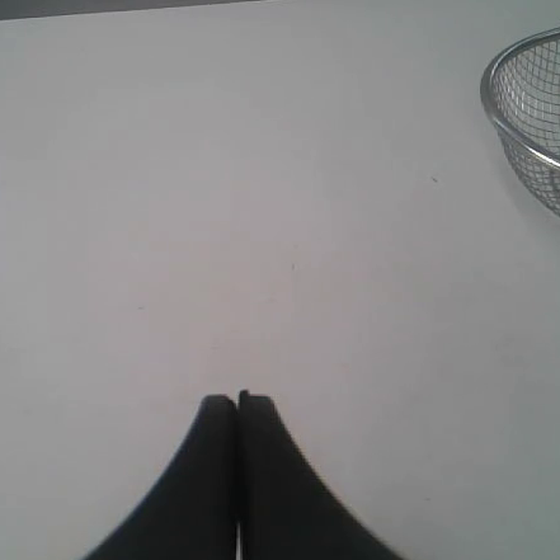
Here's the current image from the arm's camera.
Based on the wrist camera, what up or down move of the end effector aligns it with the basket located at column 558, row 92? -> 3.6 cm up.
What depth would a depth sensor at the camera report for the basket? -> 44.1 cm.
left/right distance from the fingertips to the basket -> 22.9 cm right.
